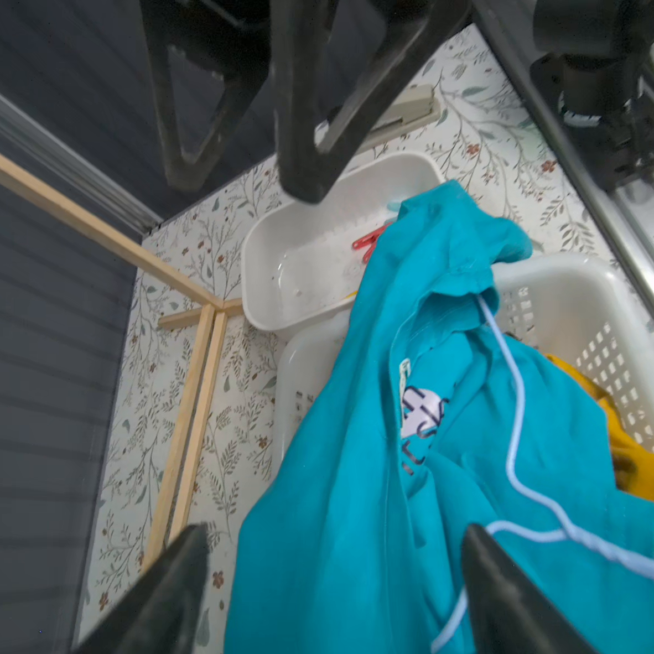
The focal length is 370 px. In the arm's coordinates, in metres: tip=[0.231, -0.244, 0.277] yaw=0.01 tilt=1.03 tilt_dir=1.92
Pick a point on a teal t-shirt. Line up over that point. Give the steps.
Teal t-shirt: at (347, 588)
Going straight down, the gripper lands at: (426, 539)
Offset right in the image ≈ -0.034 m
Offset up in the image ≈ -0.018 m
Image right, in the arm's axes = (cos(yaw), sin(yaw)) = (cos(0.01), sin(0.01)) = (1.000, 0.010)
Image up, in the arm's axes = (-sin(yaw), cos(yaw)) = (-0.010, 1.000)
Move = offset right * image right + offset up * image up = -0.034 * (1.000, 0.010) + (-0.018) * (-0.010, 1.000) = (-0.034, -0.018) m
Goal = tip + move = (0.231, -0.244) + (-0.034, -0.018) = (0.197, -0.262) m
Length of the move = sqrt((-0.034)^2 + (-0.018)^2) = 0.038 m
Already lined up (within 0.02 m)? 0.038 >= 0.02, so no
